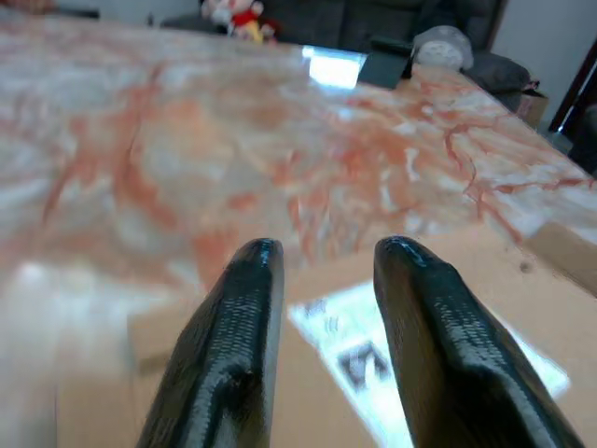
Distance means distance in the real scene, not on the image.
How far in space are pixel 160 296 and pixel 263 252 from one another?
13.3 cm

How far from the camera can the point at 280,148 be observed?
36.3 centimetres

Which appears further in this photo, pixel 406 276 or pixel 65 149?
pixel 65 149

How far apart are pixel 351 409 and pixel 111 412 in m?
0.090

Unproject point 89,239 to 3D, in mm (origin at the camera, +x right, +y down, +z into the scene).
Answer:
(-128, 11, 228)

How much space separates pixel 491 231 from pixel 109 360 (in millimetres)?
255

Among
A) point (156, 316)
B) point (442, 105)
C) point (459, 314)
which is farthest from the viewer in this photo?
point (442, 105)

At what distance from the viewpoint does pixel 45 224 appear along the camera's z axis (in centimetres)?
23.5

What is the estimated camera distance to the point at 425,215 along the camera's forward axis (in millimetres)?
296

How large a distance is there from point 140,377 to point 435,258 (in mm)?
130

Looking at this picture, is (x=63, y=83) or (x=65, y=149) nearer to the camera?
(x=65, y=149)

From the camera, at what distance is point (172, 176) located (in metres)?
0.297

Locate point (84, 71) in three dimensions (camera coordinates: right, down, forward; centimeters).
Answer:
(-28.5, -19.5, 49.5)

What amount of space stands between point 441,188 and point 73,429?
307 millimetres

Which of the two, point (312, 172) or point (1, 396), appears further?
point (312, 172)

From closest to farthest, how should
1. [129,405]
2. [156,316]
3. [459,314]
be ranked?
[459,314] → [129,405] → [156,316]

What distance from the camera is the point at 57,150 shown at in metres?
0.312

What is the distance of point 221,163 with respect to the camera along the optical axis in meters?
0.324

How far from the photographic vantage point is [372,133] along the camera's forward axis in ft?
1.397

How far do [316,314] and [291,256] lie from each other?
0.184 feet

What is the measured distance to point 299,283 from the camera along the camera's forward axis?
8.10 inches

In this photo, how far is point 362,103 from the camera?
20.25 inches

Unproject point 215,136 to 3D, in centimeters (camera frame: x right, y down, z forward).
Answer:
(-8.3, -8.1, 36.8)
